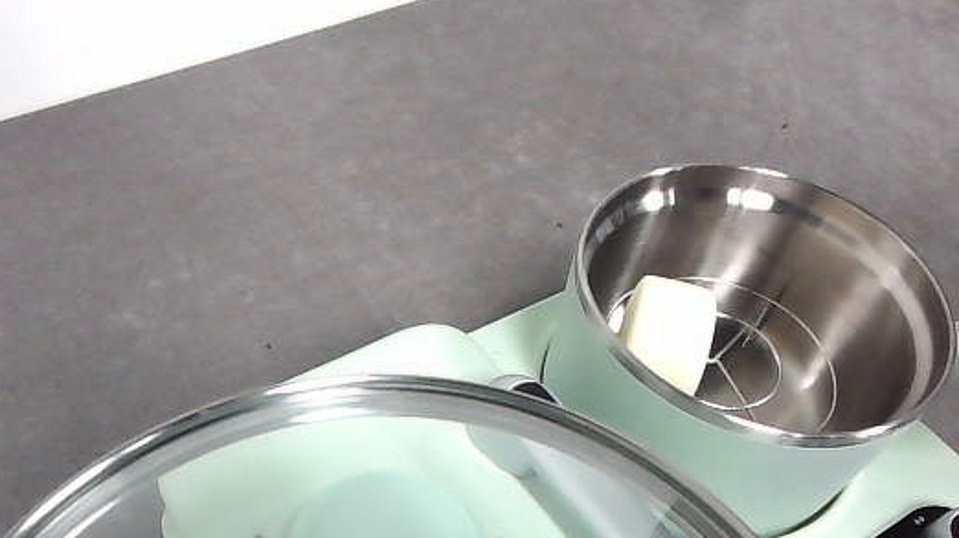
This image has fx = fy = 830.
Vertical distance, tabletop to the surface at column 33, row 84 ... 2.2 centimetres
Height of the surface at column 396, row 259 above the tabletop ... 0.0 centimetres
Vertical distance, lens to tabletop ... 39.8 centimetres
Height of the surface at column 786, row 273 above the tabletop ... 10.4 centimetres
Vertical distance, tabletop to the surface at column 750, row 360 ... 7.4 centimetres
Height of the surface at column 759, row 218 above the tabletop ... 12.5 centimetres
